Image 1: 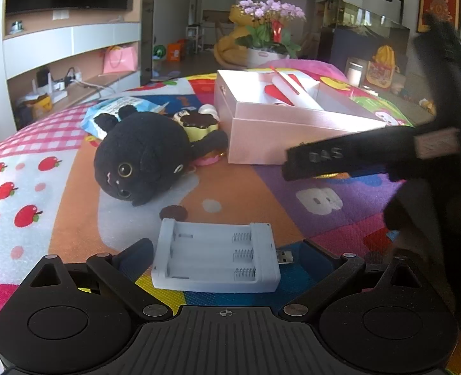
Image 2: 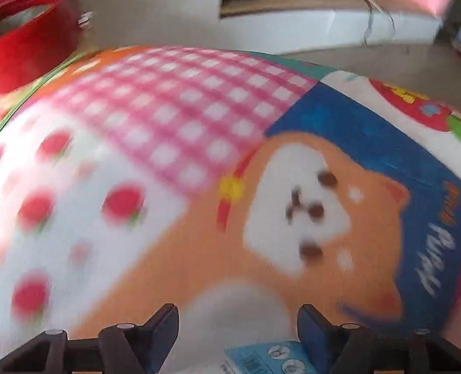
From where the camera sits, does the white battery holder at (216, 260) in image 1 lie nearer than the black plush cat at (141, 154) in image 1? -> Yes
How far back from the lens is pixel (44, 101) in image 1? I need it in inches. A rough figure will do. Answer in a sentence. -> It's roughly 39 inches from the lens.
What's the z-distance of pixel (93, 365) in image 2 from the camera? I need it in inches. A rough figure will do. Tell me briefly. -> 3 inches or so.
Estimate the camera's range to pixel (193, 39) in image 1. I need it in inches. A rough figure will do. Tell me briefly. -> About 181 inches.
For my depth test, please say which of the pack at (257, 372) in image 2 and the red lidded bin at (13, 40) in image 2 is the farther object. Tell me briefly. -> The red lidded bin, by depth.
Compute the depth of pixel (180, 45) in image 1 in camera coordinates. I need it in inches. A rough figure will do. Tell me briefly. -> Somewhere near 147 inches.
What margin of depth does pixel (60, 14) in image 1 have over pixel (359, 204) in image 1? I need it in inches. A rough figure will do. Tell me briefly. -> Looks like 28 inches.
